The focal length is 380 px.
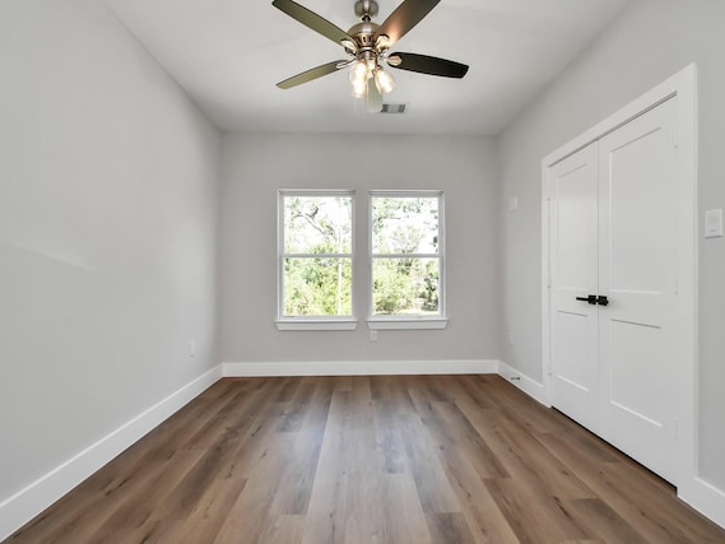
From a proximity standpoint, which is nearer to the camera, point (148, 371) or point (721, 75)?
point (721, 75)

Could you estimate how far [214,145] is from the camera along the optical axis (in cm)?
402

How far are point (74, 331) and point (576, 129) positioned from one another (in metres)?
3.45

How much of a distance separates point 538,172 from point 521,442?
2274 mm

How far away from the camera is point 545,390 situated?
3163 mm

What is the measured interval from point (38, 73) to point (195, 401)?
2.59 meters

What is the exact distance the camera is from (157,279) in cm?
286

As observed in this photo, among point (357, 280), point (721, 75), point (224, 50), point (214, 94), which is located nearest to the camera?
point (721, 75)

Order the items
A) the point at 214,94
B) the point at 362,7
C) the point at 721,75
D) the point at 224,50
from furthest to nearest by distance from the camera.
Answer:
1. the point at 214,94
2. the point at 224,50
3. the point at 362,7
4. the point at 721,75

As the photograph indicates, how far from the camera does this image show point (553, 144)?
10.1 feet

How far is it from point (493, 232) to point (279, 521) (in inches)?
140

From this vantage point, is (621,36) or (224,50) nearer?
(621,36)

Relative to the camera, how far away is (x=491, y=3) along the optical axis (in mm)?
2217

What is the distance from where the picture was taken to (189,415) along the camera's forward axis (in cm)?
300

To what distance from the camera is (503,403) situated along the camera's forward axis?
321 cm

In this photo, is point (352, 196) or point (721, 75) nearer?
point (721, 75)

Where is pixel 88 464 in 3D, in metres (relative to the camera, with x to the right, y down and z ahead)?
(-1.47, 1.04, 2.08)

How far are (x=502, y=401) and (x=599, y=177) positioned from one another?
76.6 inches

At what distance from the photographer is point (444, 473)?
2.05 meters

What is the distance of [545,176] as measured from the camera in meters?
3.22

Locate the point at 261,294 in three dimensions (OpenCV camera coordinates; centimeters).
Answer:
(-110, 25, 421)

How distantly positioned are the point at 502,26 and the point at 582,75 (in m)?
0.74

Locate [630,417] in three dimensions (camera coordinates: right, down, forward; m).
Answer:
(1.60, 0.87, 2.21)
